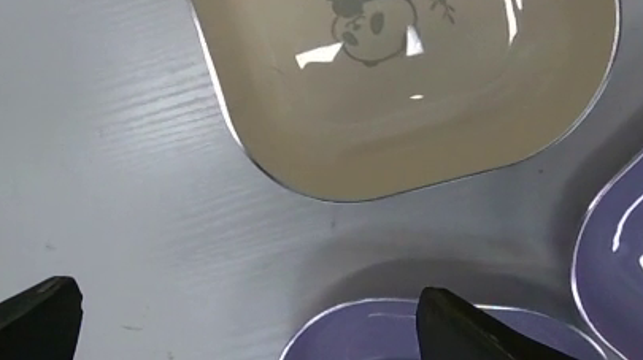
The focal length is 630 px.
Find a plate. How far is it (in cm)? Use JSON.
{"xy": [405, 2], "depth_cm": 25.0}
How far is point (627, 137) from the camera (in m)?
0.253
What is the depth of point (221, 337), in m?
0.309
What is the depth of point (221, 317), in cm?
30.6
